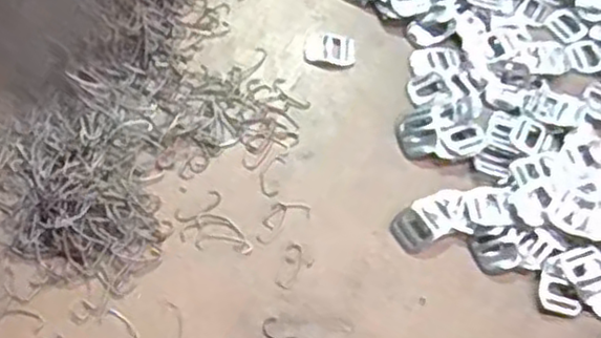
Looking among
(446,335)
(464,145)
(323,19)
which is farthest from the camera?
(323,19)

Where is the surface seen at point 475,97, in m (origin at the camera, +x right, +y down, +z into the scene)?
(0.129, -0.052, 0.560)

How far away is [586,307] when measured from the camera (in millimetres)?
480

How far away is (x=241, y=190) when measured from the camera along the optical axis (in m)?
0.515

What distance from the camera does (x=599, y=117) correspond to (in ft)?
1.827

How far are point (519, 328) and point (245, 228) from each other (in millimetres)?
190

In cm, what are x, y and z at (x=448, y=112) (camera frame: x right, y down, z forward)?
(10.7, -4.0, 55.1)

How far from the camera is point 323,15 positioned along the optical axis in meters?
0.608

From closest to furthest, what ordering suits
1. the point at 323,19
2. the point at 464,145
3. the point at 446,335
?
the point at 446,335 → the point at 464,145 → the point at 323,19

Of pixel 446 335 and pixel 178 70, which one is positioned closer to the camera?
pixel 446 335

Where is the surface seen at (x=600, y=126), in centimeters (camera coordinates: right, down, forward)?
(21.7, -3.0, 55.5)

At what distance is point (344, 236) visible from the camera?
499 mm

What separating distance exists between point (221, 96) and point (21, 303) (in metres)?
0.211

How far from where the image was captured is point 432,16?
601mm

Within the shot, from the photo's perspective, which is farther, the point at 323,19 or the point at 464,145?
the point at 323,19

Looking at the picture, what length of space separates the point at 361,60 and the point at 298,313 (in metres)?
0.216

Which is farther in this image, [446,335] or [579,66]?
[579,66]

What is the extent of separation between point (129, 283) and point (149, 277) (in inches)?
0.54

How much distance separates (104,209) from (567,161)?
1.056 ft

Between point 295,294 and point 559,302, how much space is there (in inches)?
6.68

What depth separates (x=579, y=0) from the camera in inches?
24.31

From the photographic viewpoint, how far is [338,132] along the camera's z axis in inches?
21.58

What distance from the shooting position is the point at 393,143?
1.783 feet
